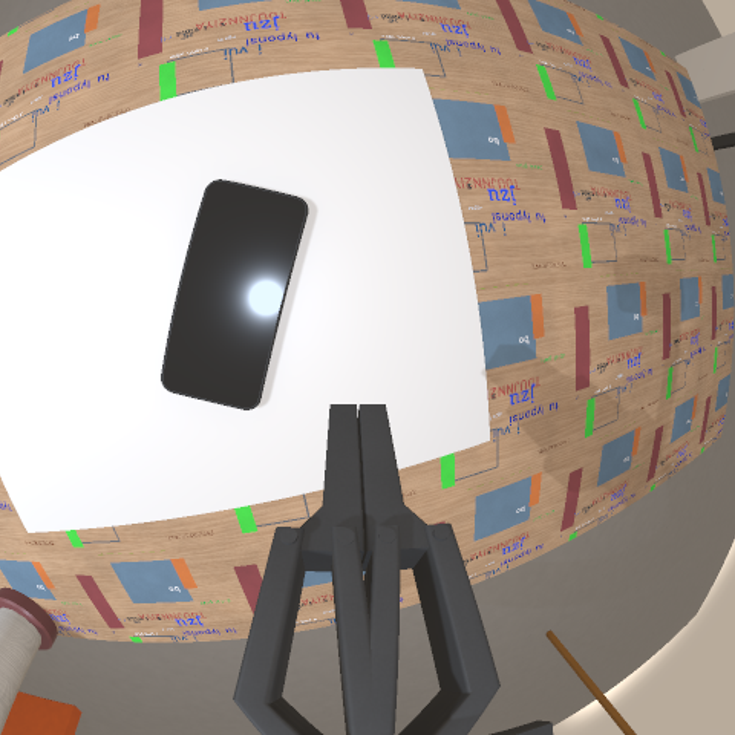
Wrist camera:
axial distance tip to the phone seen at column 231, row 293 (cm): 11.4
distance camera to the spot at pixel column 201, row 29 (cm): 19.1
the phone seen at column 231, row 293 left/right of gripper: left
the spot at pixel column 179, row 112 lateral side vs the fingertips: left
